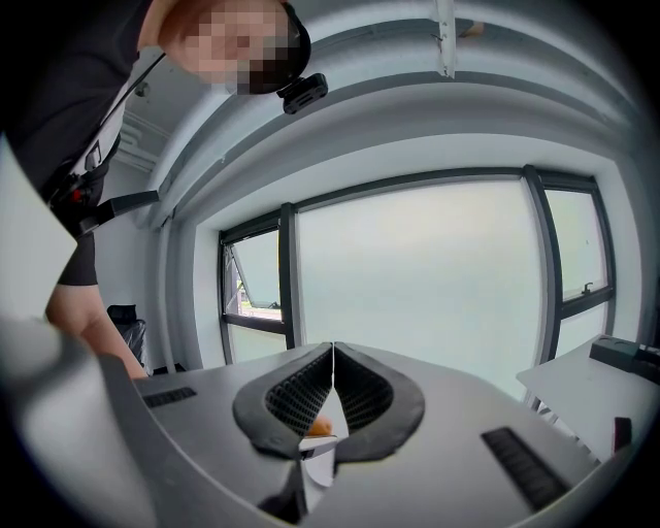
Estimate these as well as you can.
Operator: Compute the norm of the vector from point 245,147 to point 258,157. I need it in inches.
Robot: 4.0
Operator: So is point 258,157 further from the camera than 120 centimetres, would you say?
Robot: no
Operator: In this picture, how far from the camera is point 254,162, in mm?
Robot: 860
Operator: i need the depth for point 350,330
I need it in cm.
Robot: 93.6
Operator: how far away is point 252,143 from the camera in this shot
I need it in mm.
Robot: 726
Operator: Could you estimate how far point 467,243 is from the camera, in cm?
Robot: 70.8
